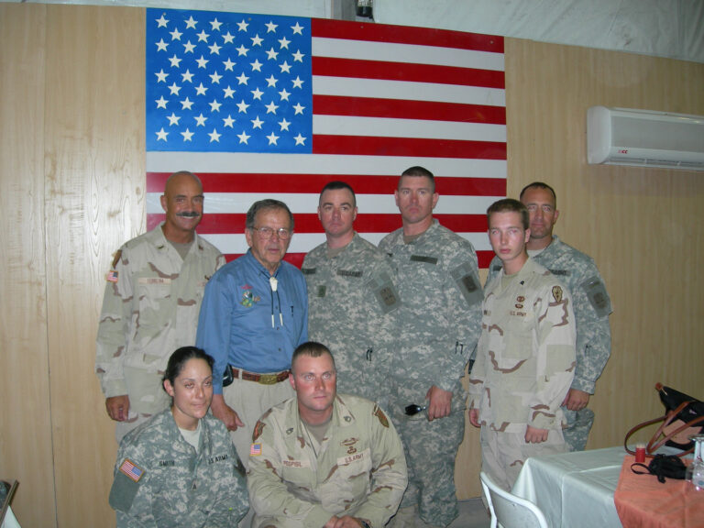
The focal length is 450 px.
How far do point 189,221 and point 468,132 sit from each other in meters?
2.23

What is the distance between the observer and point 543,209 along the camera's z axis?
112 inches

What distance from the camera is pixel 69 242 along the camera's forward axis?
2.89 m

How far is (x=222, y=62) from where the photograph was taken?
310 cm

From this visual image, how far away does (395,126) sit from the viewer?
3.38 meters

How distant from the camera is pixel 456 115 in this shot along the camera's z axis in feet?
11.4

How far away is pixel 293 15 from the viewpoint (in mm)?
3361

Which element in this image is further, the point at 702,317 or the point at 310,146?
the point at 702,317

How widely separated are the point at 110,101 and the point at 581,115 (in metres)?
3.64

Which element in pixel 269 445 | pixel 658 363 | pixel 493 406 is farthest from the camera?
pixel 658 363

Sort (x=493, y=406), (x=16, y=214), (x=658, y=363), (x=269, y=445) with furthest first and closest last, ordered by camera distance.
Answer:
(x=658, y=363), (x=16, y=214), (x=493, y=406), (x=269, y=445)

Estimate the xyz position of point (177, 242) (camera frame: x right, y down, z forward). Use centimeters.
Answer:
(-101, -12, 258)

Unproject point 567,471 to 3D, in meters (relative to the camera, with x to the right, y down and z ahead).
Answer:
(0.79, 0.76, 1.63)

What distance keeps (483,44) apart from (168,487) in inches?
144

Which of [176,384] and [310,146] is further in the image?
[310,146]

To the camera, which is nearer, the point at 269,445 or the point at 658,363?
the point at 269,445

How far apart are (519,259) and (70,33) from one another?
3.13 m

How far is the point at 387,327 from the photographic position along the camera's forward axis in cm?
251

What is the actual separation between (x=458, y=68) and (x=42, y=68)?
9.56 ft

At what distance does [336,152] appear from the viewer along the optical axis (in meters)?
3.28

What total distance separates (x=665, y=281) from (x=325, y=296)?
10.6 ft

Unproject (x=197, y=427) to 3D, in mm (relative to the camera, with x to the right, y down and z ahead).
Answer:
(-672, 712, 1938)

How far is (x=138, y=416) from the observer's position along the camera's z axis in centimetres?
245
